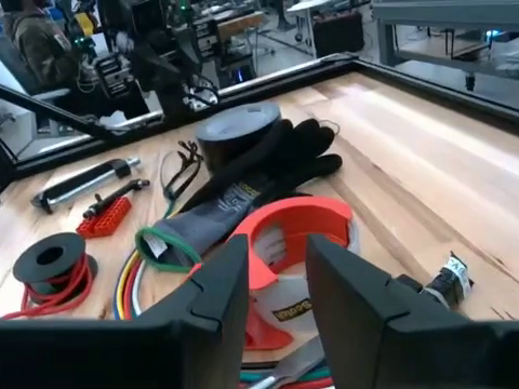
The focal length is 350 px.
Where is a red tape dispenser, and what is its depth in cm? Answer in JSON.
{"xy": [277, 227], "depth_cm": 27.4}
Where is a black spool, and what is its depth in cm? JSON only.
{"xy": [45, 263], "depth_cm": 34.5}
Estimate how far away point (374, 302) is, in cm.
6.4
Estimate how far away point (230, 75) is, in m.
2.59
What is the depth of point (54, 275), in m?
0.32
